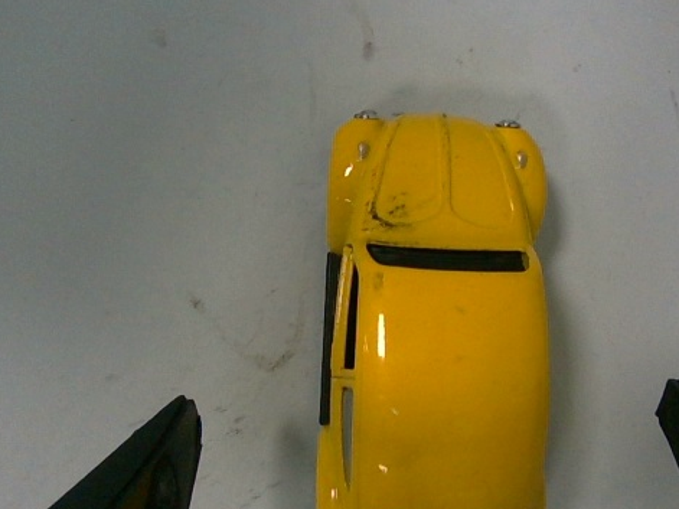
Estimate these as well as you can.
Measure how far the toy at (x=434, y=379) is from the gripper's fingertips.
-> 8 millimeters
